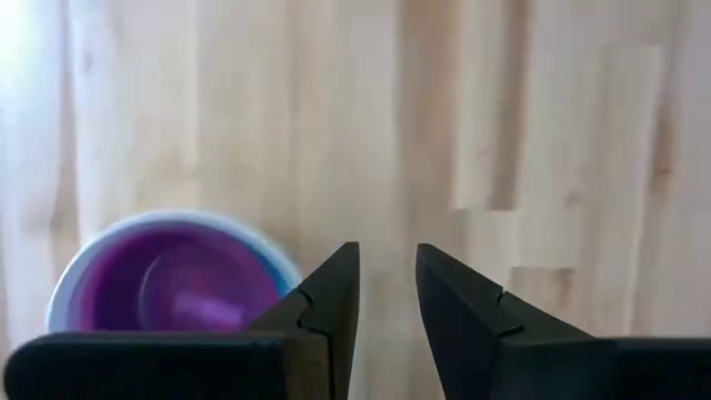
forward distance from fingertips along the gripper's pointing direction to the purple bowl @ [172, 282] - 12.0 cm
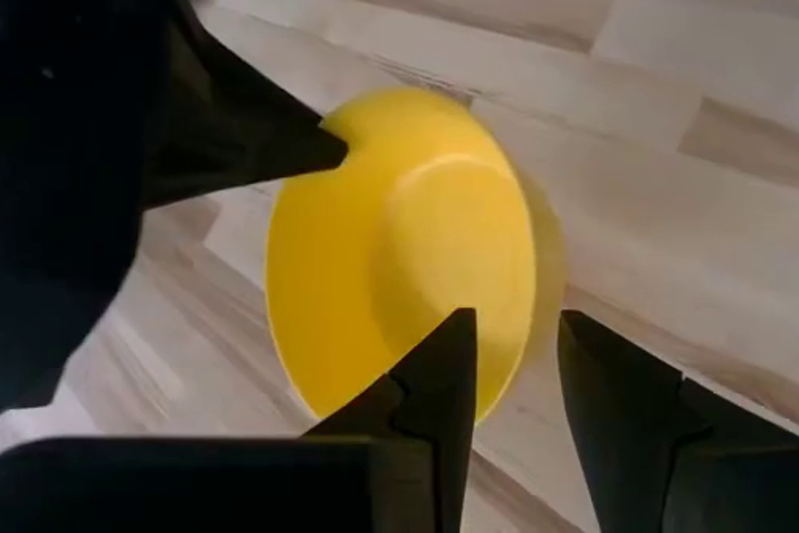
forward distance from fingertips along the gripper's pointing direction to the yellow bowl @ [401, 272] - 10.0 cm
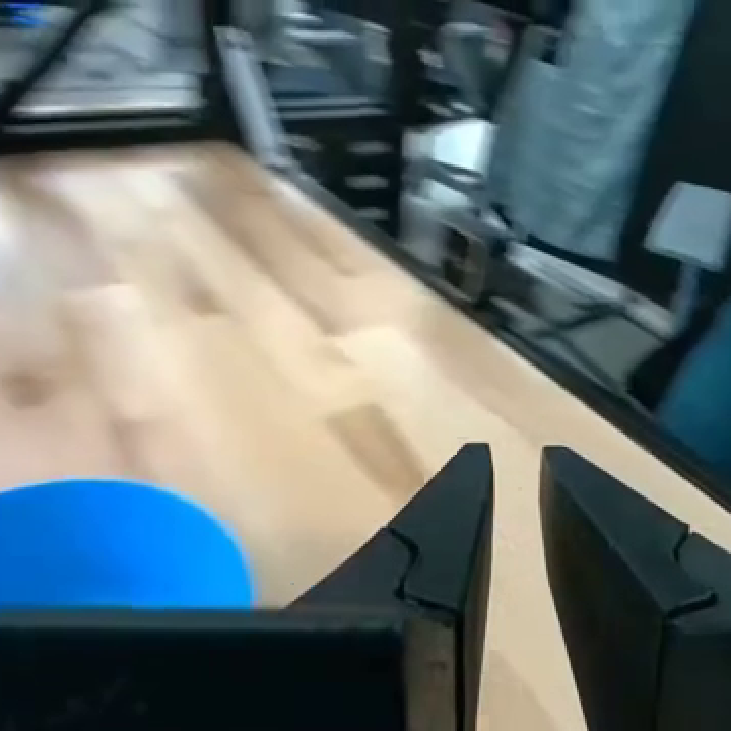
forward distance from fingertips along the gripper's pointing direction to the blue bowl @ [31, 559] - 8.7 cm
